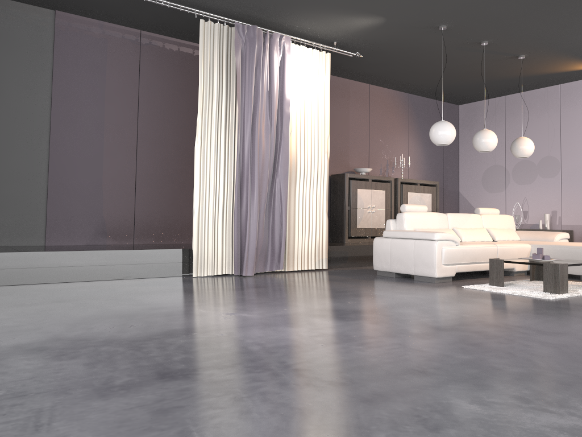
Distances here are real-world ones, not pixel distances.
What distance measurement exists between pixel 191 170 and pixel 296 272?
6.51ft

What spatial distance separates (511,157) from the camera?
915 centimetres

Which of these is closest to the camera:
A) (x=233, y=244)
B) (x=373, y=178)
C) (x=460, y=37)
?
(x=233, y=244)

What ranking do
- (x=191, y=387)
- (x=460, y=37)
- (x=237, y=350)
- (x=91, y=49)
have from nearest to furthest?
(x=191, y=387)
(x=237, y=350)
(x=91, y=49)
(x=460, y=37)

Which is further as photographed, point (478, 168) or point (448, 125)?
point (478, 168)

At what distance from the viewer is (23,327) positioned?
9.34 feet

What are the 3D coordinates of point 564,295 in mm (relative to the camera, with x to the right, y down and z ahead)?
(2412, 895, 4446)

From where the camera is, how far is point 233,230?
18.5 feet

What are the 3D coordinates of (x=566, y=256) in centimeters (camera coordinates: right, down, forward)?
(325, 74, 593)

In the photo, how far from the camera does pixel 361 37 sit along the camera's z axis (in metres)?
6.48

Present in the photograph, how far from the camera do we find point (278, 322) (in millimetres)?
3112

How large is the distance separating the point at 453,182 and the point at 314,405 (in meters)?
8.85

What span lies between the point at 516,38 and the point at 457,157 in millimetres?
3848

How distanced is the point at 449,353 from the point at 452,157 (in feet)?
26.4

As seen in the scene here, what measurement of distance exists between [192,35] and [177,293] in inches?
146

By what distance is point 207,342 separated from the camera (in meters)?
2.57

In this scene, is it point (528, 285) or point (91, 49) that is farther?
point (91, 49)

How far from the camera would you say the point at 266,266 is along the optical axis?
5.95 meters

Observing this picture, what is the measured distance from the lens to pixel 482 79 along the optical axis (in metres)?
8.31

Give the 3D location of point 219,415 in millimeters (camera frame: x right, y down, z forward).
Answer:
(-231, 712, 1615)

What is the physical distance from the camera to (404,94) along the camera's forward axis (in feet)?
30.2

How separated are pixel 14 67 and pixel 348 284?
14.2 feet

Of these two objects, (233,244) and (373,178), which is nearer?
(233,244)
